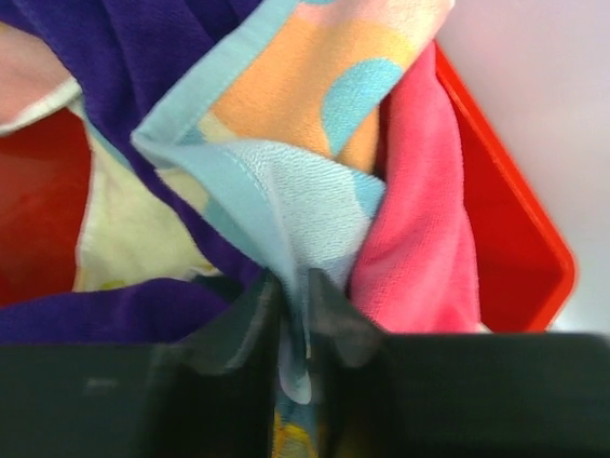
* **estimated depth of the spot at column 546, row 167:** 27.3 cm
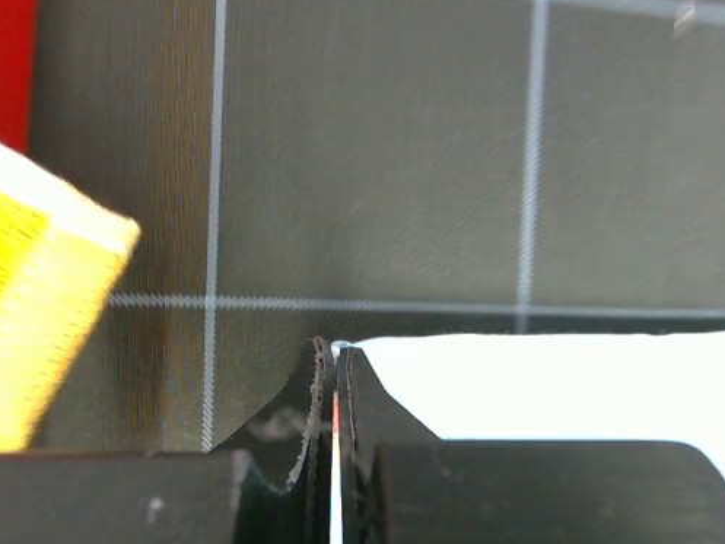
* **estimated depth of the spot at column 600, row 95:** 20.1 cm
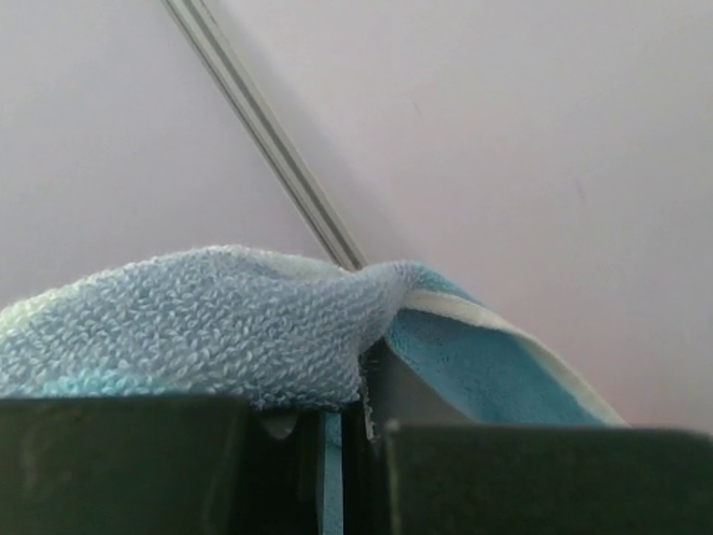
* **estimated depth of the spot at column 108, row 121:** 62.6 cm
